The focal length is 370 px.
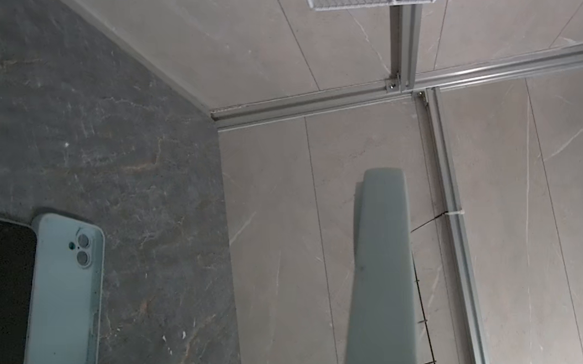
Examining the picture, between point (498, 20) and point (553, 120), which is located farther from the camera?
point (553, 120)

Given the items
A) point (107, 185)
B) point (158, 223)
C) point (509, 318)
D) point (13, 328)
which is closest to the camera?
point (13, 328)

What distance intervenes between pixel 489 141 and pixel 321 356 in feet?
1.861

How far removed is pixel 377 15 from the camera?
60.9 cm

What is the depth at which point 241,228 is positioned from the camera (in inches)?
34.13

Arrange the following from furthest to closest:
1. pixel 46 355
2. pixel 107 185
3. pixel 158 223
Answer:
pixel 158 223
pixel 107 185
pixel 46 355

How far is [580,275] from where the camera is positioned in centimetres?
63.8

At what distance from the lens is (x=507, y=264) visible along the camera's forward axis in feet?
2.254

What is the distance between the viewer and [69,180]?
46.7 cm

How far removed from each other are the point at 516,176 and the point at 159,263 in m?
0.685

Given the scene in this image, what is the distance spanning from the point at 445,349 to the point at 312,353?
281 millimetres

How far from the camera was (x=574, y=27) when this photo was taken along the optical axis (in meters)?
0.645

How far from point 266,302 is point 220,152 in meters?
0.314

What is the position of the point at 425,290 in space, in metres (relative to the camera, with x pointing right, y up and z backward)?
(0.280, -0.212, -0.724)

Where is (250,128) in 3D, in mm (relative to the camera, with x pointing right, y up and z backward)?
(-81, 110, -904)

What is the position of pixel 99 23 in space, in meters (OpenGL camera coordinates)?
(-0.236, 0.188, -0.577)

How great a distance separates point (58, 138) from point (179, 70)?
29.8 cm

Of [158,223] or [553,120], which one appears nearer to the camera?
[158,223]

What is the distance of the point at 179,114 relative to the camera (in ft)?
2.367

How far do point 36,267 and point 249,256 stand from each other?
473 millimetres

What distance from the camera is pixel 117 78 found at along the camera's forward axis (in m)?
0.585

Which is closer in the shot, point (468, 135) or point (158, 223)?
point (158, 223)

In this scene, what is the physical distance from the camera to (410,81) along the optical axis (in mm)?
754
